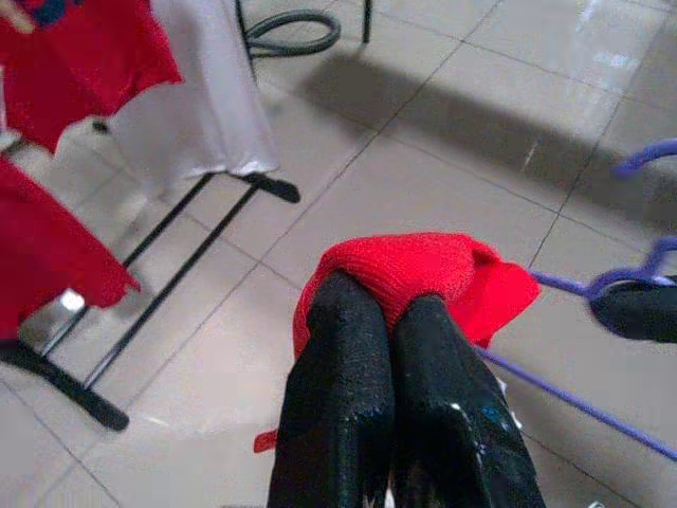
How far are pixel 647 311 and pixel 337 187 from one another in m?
0.99

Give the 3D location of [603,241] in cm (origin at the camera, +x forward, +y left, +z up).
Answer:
(108.2, -65.7, 3.9)

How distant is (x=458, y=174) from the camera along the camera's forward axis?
120.1 centimetres

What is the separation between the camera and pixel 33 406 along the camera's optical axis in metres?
0.90

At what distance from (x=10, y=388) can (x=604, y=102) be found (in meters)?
1.76

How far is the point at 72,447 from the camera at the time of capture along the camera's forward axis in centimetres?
86.2

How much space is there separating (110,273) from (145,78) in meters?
0.36

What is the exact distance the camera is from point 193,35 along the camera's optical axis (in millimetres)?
819

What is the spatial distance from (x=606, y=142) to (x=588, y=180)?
0.17 metres

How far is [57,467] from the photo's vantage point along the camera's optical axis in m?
0.85

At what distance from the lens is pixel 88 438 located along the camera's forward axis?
869mm

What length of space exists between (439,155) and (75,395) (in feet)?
3.54

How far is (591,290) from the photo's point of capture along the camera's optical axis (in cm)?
26.1

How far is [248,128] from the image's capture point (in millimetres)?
1048

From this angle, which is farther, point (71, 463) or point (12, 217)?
point (71, 463)

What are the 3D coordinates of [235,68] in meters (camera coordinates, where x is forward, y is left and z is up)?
(0.901, 0.235, 0.402)

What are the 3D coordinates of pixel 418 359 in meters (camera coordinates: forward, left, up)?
(0.064, -0.011, -0.015)

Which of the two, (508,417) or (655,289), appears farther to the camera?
(655,289)

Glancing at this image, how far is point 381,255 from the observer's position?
8.0 centimetres

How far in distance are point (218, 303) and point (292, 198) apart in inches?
13.50

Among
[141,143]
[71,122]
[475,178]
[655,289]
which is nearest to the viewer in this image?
[655,289]

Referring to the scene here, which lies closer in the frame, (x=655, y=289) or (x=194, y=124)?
(x=655, y=289)

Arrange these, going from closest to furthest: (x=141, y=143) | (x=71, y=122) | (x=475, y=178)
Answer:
(x=71, y=122), (x=141, y=143), (x=475, y=178)
